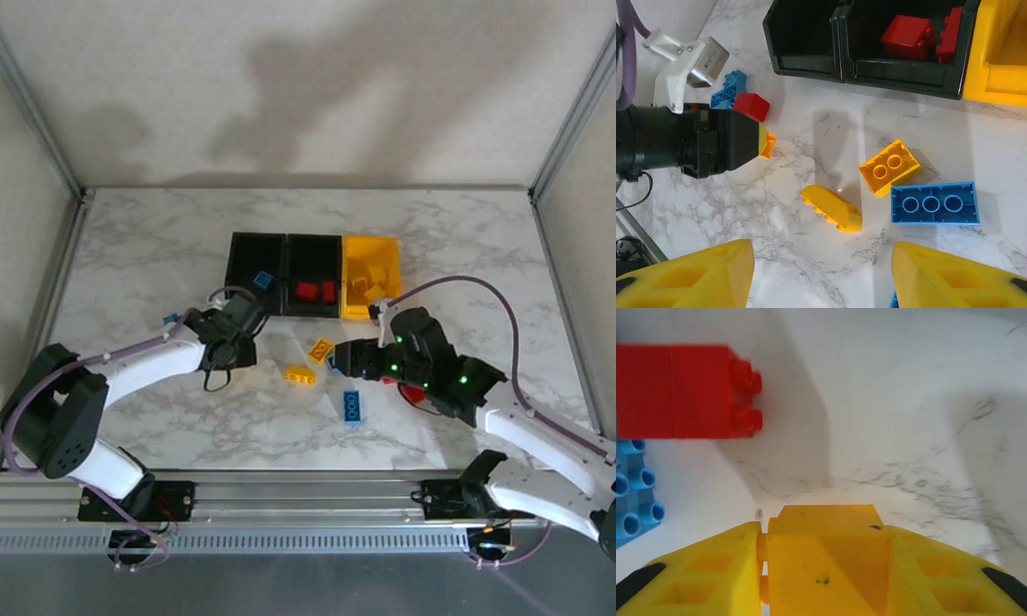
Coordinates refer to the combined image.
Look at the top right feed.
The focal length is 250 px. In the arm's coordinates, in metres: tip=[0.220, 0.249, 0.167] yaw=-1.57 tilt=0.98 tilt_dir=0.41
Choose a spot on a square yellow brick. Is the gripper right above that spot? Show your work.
Square yellow brick: pixel (893, 166)
Spot straight below the gripper: (916, 264)
Error right in the picture ≈ -0.003 m
Error up in the picture ≈ 0.081 m
Picture right, in the arm's axes = (cos(yaw), sin(yaw)) = (cos(-1.57), sin(-1.57)) = (0.001, -1.000)
Picture up, in the arm's axes = (-sin(yaw), cos(yaw)) = (1.000, 0.001)
Move = error right × picture right + error up × picture up = -0.003 × (0.001, -1.000) + 0.081 × (1.000, 0.001) = (0.081, 0.003) m
Target = tip + move = (0.220, 0.249) + (0.081, 0.003) = (0.301, 0.252) m
Distance to move = √(0.081² + 0.003²) = 0.081 m
Lined up (within 0.02 m)? 0.081 ≥ 0.02, so no
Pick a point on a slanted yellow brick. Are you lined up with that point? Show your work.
Slanted yellow brick: pixel (831, 206)
Spot straight below the gripper: (916, 264)
Error right in the picture ≈ -0.062 m
Error up in the picture ≈ 0.049 m
Picture right, in the arm's axes = (cos(yaw), sin(yaw)) = (cos(-1.57), sin(-1.57)) = (0.001, -1.000)
Picture up, in the arm's axes = (-sin(yaw), cos(yaw)) = (1.000, 0.001)
Move = error right × picture right + error up × picture up = -0.062 × (0.001, -1.000) + 0.049 × (1.000, 0.001) = (0.049, 0.062) m
Target = tip + move = (0.220, 0.249) + (0.049, 0.062) = (0.269, 0.311) m
Distance to move = √(0.049² + 0.062²) = 0.079 m
Lined up (within 0.02 m)? 0.079 ≥ 0.02, so no
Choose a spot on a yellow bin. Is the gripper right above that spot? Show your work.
Yellow bin: pixel (995, 84)
Spot straight below the gripper: (916, 264)
Error right in the picture ≈ 0.085 m
Error up in the picture ≈ 0.122 m
Picture right, in the arm's axes = (cos(yaw), sin(yaw)) = (cos(-1.57), sin(-1.57)) = (0.001, -1.000)
Picture up, in the arm's axes = (-sin(yaw), cos(yaw)) = (1.000, 0.001)
Move = error right × picture right + error up × picture up = 0.085 × (0.001, -1.000) + 0.122 × (1.000, 0.001) = (0.122, -0.085) m
Target = tip + move = (0.220, 0.249) + (0.122, -0.085) = (0.342, 0.164) m
Distance to move = √(0.122² + (-0.085)²) = 0.149 m
Lined up (within 0.02 m)? 0.149 ≥ 0.02, so no
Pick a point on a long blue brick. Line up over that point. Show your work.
Long blue brick: pixel (935, 203)
Spot straight below the gripper: (916, 264)
Error right in the picture ≈ 0.026 m
Error up in the picture ≈ 0.044 m
Picture right, in the arm's axes = (cos(yaw), sin(yaw)) = (cos(-1.57), sin(-1.57)) = (0.001, -1.000)
Picture up, in the arm's axes = (-sin(yaw), cos(yaw)) = (1.000, 0.001)
Move = error right × picture right + error up × picture up = 0.026 × (0.001, -1.000) + 0.044 × (1.000, 0.001) = (0.044, -0.026) m
Target = tip + move = (0.220, 0.249) + (0.044, -0.026) = (0.264, 0.223) m
Distance to move = √(0.044² + (-0.026)²) = 0.051 m
Lined up before the move (within 0.02 m)? 0.051 ≥ 0.02, so no
